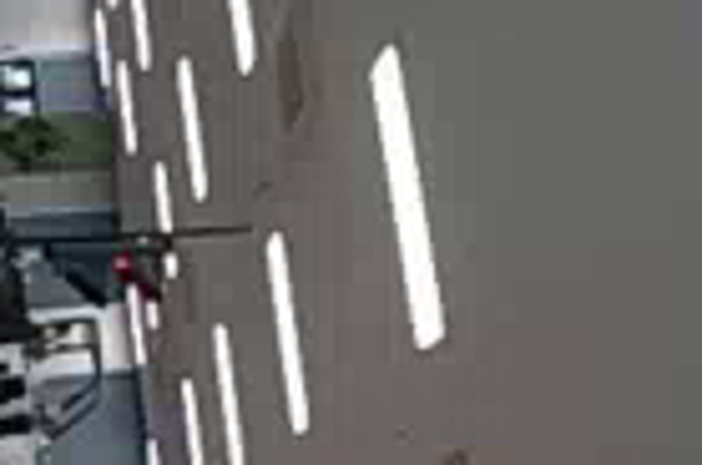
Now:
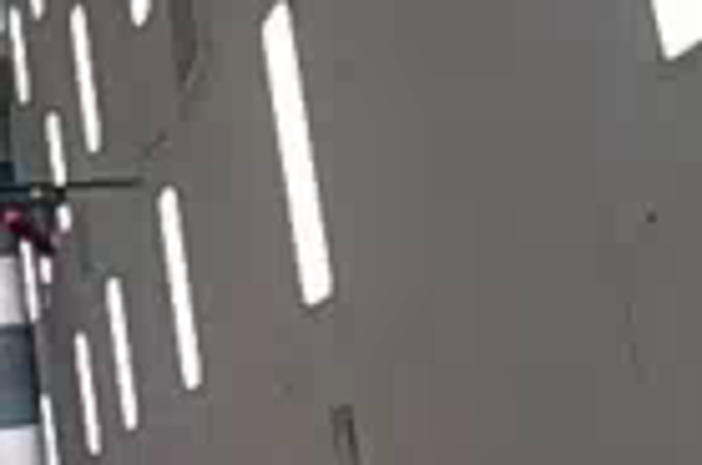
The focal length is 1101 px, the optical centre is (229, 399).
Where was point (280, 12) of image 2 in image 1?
[389, 57]
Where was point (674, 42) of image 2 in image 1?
out of view
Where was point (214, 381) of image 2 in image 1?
[322, 425]
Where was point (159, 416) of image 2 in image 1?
[265, 461]
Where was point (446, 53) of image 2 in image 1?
[564, 91]
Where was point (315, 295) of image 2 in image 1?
[428, 337]
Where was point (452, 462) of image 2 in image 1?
out of view
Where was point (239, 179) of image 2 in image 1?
[348, 223]
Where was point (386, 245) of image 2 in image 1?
[502, 287]
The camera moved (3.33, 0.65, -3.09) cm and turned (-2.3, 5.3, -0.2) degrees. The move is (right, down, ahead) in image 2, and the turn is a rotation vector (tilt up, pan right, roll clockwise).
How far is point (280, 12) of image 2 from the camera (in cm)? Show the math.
Same point in image 1: (389, 57)
Lens distortion: small
Without the rotation = (389, 57) rotated by (2.3, -5.3, 0.2) degrees = (289, 12)
Parallax in x = 289 - 280 = 9 px, too small to triangulate
Depth by eye: about 458.6 cm
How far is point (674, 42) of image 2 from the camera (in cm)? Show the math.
Same point in image 1: out of view, so can't triangulate
Depth by eye: about 229.4 cm
